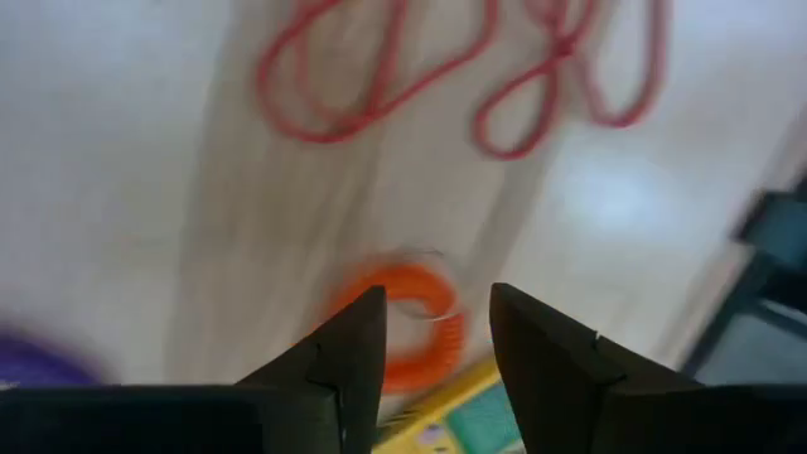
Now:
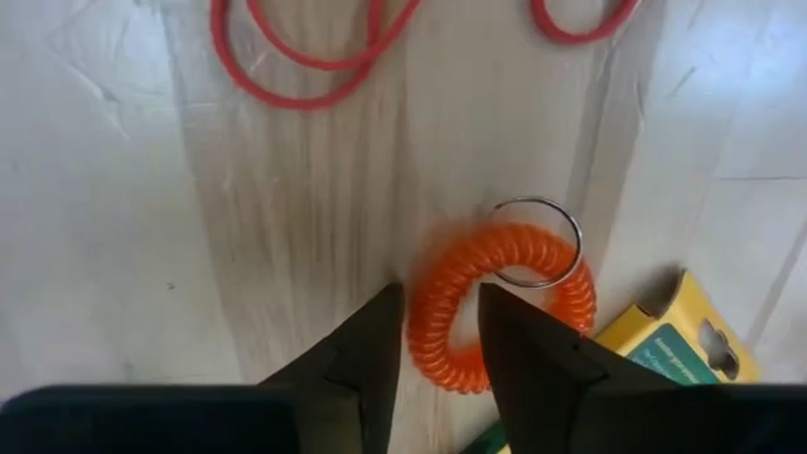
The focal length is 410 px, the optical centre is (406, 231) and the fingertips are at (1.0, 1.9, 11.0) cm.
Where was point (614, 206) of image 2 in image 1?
[494, 271]
